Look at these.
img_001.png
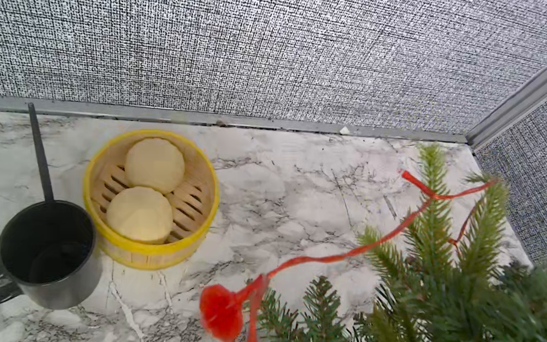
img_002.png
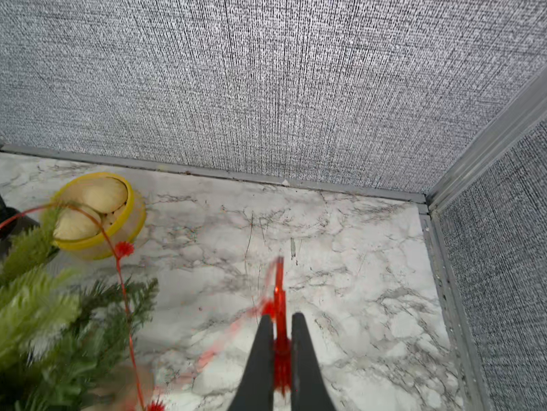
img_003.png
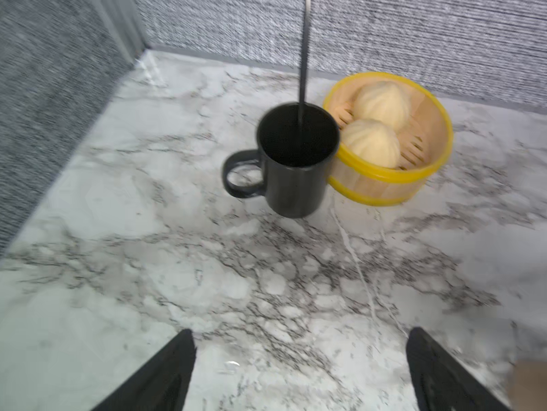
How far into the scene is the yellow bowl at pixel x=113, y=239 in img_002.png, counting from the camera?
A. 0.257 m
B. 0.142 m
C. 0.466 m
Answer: C
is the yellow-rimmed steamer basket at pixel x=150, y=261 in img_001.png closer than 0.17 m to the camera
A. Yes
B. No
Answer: B
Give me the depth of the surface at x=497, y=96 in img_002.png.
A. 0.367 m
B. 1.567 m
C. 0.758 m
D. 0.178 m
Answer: A
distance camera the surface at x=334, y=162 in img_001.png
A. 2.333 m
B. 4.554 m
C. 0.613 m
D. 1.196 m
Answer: C
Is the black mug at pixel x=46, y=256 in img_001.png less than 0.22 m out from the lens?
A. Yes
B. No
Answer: B
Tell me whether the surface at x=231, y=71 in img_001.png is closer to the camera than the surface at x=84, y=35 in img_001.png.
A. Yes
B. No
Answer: B
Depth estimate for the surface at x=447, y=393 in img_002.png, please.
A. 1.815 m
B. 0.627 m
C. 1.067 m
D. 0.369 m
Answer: D
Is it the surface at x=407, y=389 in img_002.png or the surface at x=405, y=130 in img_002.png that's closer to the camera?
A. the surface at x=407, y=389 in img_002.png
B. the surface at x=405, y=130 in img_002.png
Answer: A
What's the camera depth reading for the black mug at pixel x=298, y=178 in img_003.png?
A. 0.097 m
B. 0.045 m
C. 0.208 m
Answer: C
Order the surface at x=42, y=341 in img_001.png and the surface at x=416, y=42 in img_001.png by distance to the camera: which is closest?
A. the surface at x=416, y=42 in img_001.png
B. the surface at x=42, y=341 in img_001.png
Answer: B
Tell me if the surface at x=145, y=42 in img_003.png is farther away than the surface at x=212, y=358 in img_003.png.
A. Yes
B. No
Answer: A
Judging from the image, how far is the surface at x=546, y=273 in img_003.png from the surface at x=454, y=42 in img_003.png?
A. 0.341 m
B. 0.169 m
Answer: A
